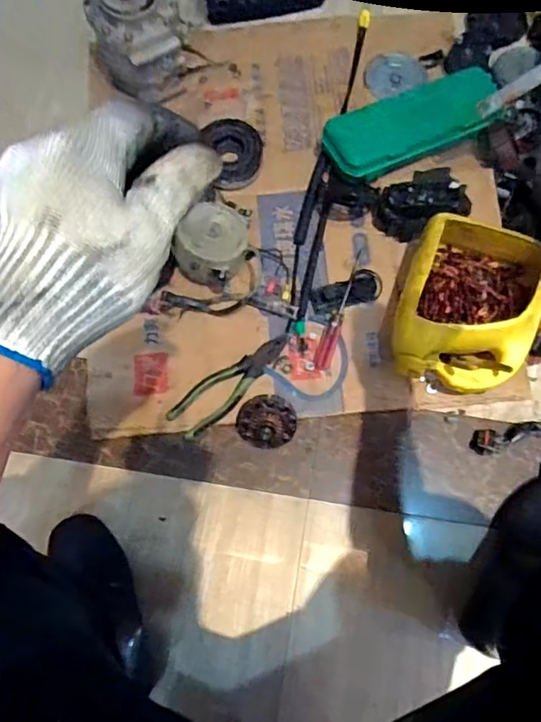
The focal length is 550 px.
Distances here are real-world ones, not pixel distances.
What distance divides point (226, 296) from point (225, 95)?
371mm

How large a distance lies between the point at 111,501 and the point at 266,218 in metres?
0.482

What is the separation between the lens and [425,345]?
2.343 ft

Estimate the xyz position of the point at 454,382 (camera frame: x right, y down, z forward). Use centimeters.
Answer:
(24.1, 2.8, 71.5)

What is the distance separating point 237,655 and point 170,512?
20.2 cm

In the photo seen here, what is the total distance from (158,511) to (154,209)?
555mm

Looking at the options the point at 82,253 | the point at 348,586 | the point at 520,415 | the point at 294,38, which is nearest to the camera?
the point at 82,253

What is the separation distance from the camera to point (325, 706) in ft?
2.106

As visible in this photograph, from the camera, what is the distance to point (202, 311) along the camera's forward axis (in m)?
0.818

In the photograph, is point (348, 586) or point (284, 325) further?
point (284, 325)

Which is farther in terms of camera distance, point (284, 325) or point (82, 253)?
point (284, 325)

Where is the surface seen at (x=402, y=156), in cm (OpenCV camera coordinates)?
(19.6, -30.1, 84.4)

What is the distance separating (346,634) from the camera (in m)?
0.675

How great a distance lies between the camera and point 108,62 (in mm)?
928

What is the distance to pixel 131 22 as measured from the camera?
855mm

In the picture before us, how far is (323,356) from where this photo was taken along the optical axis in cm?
79.0

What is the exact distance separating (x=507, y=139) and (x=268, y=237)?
38.1cm

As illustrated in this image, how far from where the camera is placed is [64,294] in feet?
0.751

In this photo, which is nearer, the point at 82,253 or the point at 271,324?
the point at 82,253

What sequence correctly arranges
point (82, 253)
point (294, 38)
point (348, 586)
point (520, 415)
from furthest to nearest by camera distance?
point (294, 38)
point (520, 415)
point (348, 586)
point (82, 253)

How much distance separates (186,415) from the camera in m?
0.775

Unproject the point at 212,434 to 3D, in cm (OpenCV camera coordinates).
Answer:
(-8.1, 10.3, 76.4)

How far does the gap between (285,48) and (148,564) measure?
86.8 centimetres
